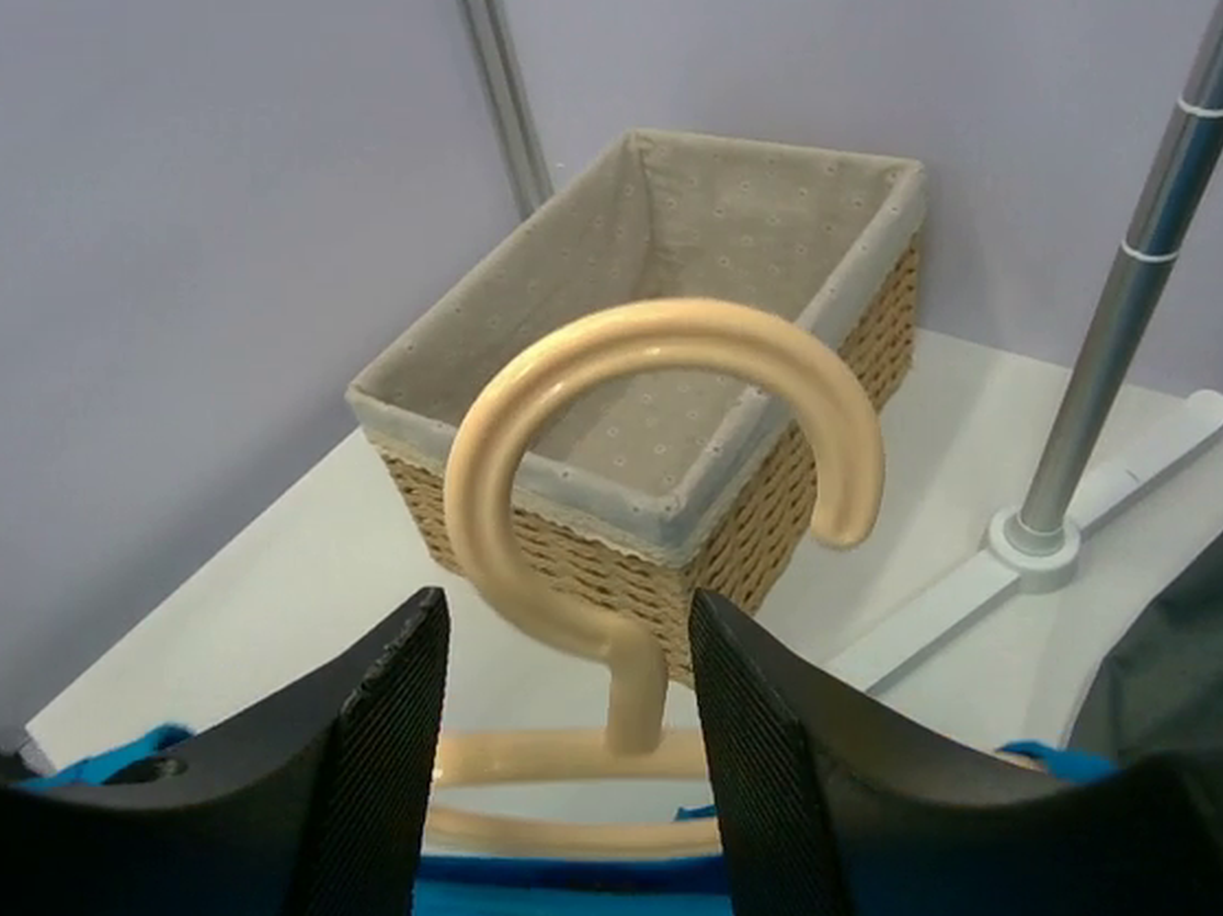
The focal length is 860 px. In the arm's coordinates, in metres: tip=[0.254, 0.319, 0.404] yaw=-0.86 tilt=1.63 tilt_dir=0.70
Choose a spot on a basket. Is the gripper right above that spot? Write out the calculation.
Basket: pixel (774, 500)
Where the gripper would land: (563, 609)
Error right in the image ≈ 0.061 m
Error up in the image ≈ 0.290 m
Image right, in the arm's axes = (cos(yaw), sin(yaw)) = (cos(-0.86), sin(-0.86)) = (0.652, -0.758)
Image up, in the arm's axes = (-sin(yaw), cos(yaw)) = (0.758, 0.652)
Move = error right * image right + error up * image up = 0.061 * (0.652, -0.758) + 0.290 * (0.758, 0.652) = (0.260, 0.143) m
New position = tip + move = (0.254, 0.319) + (0.260, 0.143) = (0.514, 0.462) m
Length of the move = sqrt(0.260^2 + 0.143^2) = 0.297 m
Lined up (within 0.02 m)? 0.297 >= 0.02, so no
